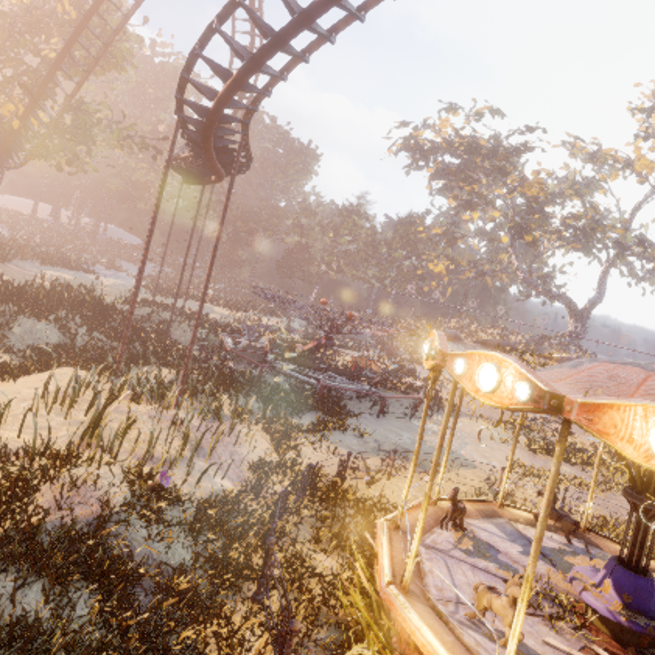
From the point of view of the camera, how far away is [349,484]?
14.3 meters

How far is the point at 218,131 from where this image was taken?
1478cm

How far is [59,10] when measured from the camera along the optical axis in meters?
25.3

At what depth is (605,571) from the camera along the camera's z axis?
8.72 metres

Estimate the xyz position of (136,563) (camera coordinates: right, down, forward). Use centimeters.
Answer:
(-330, 399, 893)

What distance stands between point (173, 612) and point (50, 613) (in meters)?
1.70

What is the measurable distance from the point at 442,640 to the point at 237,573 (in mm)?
4298

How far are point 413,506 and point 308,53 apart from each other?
11065 mm

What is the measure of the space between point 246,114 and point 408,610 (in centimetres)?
1309

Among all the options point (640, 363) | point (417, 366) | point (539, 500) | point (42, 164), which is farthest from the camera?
point (42, 164)

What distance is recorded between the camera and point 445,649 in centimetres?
681

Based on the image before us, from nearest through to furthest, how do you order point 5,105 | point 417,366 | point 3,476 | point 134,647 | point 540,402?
point 540,402 → point 134,647 → point 3,476 → point 5,105 → point 417,366

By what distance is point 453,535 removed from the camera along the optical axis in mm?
10432

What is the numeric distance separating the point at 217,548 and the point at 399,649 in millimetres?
4049

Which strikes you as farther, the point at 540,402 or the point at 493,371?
the point at 493,371

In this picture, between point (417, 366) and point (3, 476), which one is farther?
point (417, 366)

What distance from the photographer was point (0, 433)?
10.9 m

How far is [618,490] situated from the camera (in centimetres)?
2135

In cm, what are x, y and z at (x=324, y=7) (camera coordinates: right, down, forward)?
(-8, -692, 1001)

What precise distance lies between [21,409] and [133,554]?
20.1 feet

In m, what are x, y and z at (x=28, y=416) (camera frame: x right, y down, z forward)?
(-7.37, 2.11, 12.30)

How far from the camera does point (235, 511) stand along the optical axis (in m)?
12.0

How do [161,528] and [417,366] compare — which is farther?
[417,366]
